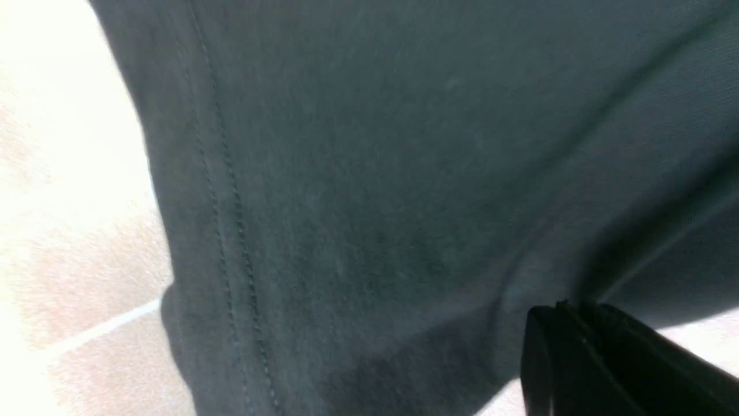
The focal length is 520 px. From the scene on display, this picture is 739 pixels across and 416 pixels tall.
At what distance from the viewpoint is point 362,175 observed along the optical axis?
0.473 ft

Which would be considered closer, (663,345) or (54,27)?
(663,345)

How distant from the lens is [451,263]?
0.146 metres

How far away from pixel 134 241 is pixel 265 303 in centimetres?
4.0

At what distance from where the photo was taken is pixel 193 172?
141 millimetres

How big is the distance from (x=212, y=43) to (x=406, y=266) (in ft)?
0.256

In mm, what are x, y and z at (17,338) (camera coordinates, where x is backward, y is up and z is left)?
(-142, -34, 96)

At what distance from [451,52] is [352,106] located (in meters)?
0.029

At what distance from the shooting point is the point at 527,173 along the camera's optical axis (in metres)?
0.144

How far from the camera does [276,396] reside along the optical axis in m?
0.149

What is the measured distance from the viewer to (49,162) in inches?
5.44

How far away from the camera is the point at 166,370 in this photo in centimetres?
15.4

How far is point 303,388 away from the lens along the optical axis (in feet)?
0.490

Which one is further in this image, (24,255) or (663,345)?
(24,255)

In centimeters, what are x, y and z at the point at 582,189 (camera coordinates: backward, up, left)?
(-14.3, 0.7, -5.8)

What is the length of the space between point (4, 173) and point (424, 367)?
12.3 cm

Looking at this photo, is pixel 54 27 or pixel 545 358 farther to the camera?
pixel 54 27

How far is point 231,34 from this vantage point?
0.436 ft

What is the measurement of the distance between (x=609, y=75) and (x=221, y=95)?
0.102 metres

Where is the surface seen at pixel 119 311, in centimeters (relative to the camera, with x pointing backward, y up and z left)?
(-15.0, -2.8, 7.2)

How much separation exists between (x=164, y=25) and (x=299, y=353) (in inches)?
3.71
